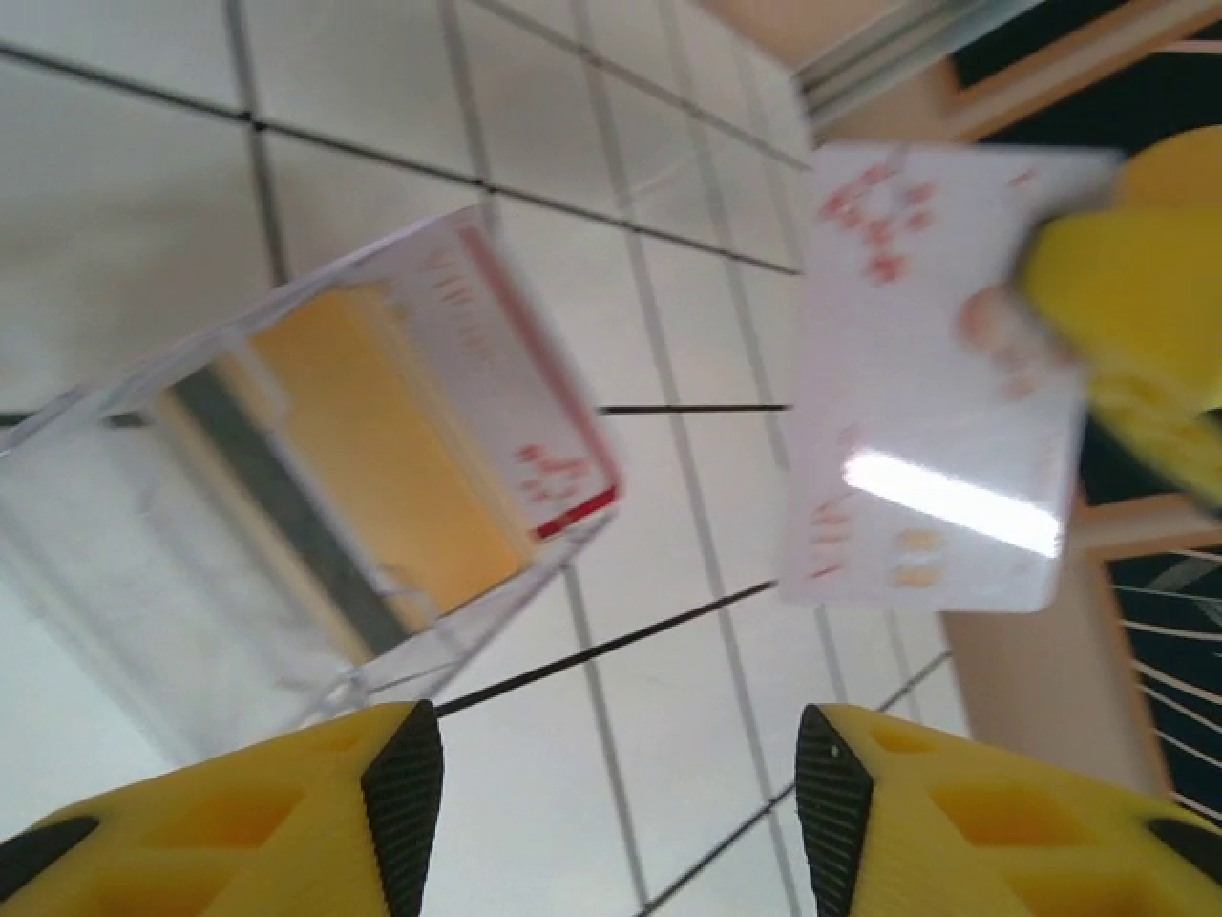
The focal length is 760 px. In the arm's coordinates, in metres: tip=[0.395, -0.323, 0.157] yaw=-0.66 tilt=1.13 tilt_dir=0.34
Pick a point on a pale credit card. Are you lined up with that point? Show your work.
Pale credit card: at (936, 363)
Where the gripper would land, going straight down: (166, 757)
Gap right in the image ≈ 0.055 m
Gap up in the image ≈ 0.066 m
Image right, in the arm's axes = (cos(yaw), sin(yaw)) = (cos(-0.66), sin(-0.66)) = (0.790, -0.613)
Image up, in the arm's axes = (-sin(yaw), cos(yaw)) = (0.613, 0.790)
Move = gap right · image right + gap up · image up = 0.055 · (0.790, -0.613) + 0.066 · (0.613, 0.790) = (0.084, 0.018) m
Target = tip + move = (0.395, -0.323) + (0.084, 0.018) = (0.479, -0.305) m
Distance to move = √(0.084² + 0.018²) = 0.086 m
Lined up (within 0.02 m)? 0.086 ≥ 0.02, so no
